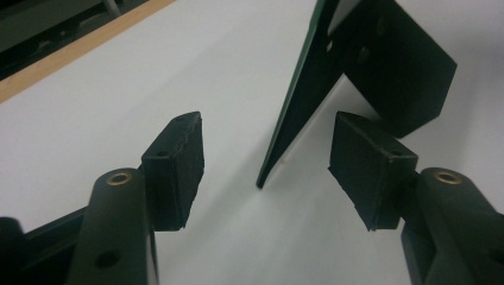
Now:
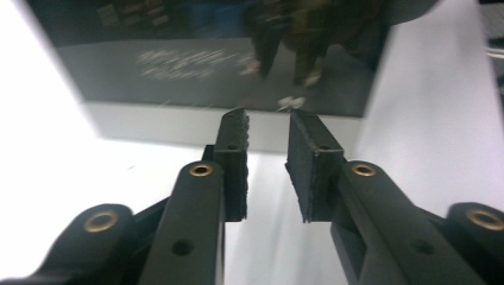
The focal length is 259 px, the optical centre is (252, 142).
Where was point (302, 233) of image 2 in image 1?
hidden
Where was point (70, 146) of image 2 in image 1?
[236, 135]
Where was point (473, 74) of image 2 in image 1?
out of view
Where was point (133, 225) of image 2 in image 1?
on the gripper
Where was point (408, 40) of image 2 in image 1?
out of view
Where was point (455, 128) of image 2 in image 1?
out of view
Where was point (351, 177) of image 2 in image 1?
on the gripper
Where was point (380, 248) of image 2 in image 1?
on the gripper
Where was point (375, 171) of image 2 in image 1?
on the gripper
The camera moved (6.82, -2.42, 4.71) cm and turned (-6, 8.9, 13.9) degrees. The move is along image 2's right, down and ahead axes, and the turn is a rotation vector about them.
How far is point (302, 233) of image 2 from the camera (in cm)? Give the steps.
Same point in image 1: hidden, so can't triangulate
Estimated depth ≈ 12.7 cm
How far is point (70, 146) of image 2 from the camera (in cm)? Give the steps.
Same point in image 1: (236, 135)
Lens distortion: small
Without the rotation = (236, 135) rotated by (6, -8.9, -13.9) degrees = (190, 117)
Disparity in x = 190 − 70 = 120 px
Pixels from centre = 190 − 252 = -62 px
Depth = (focal length × move right − pixels from centre × move ahead) / disparity = (259 × 6.82 − (-62) × 4.71) / 120 = (1766.38 − (-292.02)) / 120 = 2058.4 / 120 = 17.2 cm
